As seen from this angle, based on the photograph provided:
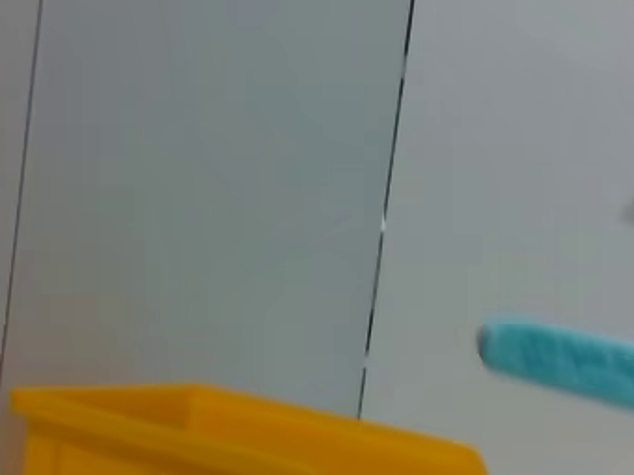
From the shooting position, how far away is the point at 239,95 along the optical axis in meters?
0.728

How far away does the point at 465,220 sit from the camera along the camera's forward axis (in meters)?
0.894

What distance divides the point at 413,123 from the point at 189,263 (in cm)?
28.4

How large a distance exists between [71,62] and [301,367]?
330 mm

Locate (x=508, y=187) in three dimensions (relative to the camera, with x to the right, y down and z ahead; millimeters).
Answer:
(144, -38, 881)

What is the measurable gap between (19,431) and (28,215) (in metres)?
0.115

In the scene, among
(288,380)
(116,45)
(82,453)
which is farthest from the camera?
(288,380)

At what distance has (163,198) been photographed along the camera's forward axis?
0.673m

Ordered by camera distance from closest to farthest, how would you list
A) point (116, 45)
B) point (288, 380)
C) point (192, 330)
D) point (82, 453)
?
point (82, 453) → point (116, 45) → point (192, 330) → point (288, 380)

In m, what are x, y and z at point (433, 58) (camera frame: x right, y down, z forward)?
(0.090, -0.140, 0.911)

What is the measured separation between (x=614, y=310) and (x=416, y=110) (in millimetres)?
217

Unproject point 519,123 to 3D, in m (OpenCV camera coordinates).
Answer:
(0.152, -0.085, 0.880)

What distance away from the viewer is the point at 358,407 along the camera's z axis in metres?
0.927

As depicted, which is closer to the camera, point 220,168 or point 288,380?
point 220,168

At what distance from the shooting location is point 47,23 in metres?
0.576

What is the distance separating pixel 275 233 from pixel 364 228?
5.10 inches

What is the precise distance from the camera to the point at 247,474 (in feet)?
1.505

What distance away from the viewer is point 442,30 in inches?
35.78

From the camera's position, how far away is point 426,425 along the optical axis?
0.900 meters

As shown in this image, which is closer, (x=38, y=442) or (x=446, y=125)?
(x=38, y=442)

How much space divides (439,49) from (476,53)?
0.099 ft

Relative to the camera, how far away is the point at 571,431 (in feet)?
2.797

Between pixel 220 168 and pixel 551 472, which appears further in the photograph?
pixel 551 472
